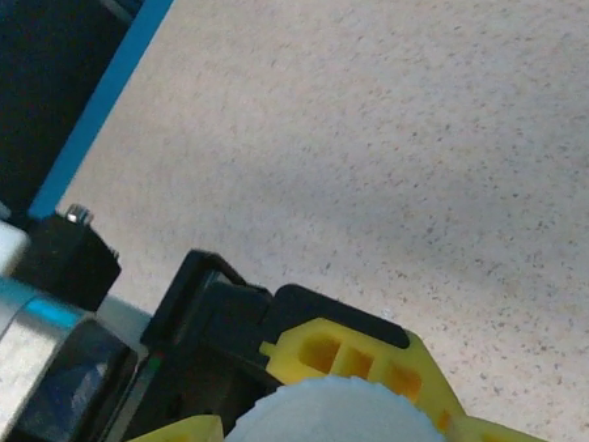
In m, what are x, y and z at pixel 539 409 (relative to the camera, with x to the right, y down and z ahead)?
(0.146, 0.112, 0.288)

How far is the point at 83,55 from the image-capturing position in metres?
0.695

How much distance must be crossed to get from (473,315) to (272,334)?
23.4 cm

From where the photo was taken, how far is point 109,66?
714 millimetres

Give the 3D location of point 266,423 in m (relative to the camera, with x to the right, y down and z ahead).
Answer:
(-0.004, 0.031, 0.078)

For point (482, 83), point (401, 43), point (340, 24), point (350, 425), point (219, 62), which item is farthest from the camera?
point (219, 62)

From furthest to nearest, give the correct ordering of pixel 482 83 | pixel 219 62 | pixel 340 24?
1. pixel 219 62
2. pixel 340 24
3. pixel 482 83

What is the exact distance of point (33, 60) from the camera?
2.149 ft

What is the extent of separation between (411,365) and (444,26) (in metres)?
0.379

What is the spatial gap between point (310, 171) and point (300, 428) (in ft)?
1.255

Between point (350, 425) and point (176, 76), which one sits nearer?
point (350, 425)

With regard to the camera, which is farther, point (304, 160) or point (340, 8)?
point (340, 8)

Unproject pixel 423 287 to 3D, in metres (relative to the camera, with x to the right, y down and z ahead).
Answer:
(0.091, 0.047, 0.356)

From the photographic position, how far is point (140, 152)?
0.595 metres

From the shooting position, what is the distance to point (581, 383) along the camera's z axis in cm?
28.1

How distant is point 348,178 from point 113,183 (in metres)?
0.307

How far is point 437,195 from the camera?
37.6 centimetres

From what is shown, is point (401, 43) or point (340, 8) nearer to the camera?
point (401, 43)

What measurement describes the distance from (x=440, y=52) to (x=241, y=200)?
21.5 centimetres

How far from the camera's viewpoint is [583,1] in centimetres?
36.9

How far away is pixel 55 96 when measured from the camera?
0.686 metres

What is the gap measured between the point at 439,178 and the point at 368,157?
2.63 inches

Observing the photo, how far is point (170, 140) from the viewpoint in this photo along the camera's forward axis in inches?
22.56
